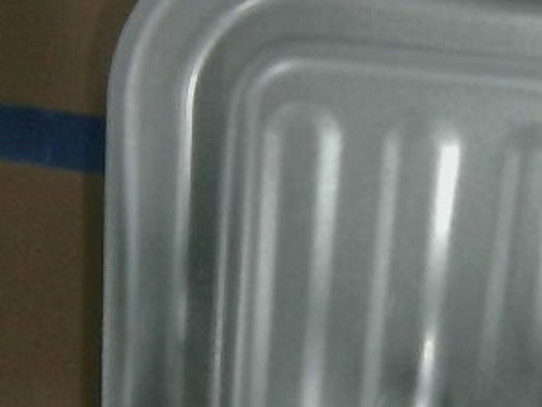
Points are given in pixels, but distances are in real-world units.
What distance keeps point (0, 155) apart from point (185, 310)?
0.140ft

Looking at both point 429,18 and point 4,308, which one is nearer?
point 429,18

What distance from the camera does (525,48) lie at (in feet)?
0.429

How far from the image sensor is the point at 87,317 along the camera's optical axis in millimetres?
156

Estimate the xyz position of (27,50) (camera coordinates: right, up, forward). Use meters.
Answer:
(-0.041, 0.026, 0.150)

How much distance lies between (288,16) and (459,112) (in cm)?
3.2

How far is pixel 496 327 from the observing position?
139mm

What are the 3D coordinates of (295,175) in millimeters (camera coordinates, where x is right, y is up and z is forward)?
(4, 5, 142)

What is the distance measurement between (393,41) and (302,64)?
0.015 m

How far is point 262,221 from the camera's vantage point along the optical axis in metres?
0.144

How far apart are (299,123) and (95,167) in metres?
0.038

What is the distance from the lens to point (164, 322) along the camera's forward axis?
0.147 metres

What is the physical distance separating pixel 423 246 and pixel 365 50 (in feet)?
0.112

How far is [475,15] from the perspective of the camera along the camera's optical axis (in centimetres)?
13.1

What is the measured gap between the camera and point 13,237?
156 millimetres

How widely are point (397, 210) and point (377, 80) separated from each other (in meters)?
0.022

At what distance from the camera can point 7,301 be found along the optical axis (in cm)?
15.9

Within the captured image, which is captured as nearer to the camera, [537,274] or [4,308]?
[537,274]

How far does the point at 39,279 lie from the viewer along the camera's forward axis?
0.514 feet

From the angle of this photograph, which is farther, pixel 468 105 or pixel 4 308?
pixel 4 308

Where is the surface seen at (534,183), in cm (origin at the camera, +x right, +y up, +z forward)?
(4.4, 0.3, 13.4)
